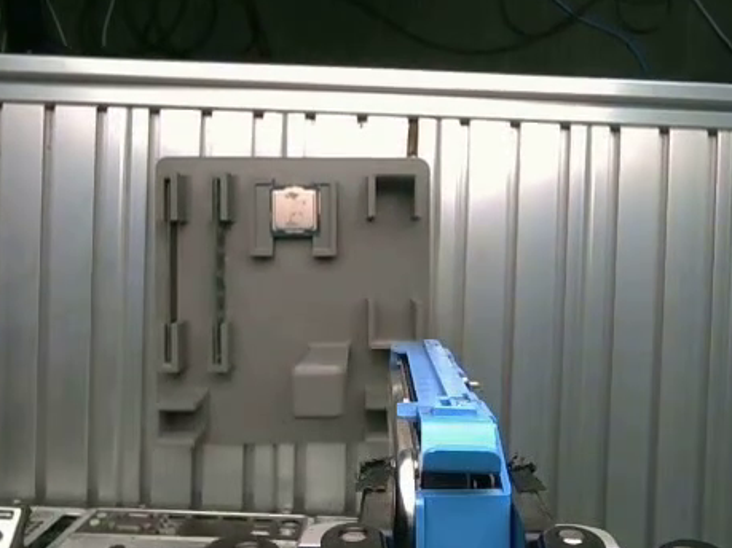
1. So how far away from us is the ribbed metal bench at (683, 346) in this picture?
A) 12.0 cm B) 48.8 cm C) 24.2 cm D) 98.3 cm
B
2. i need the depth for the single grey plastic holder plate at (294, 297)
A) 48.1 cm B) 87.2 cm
A
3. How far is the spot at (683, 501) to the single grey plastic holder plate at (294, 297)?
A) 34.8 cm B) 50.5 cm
A
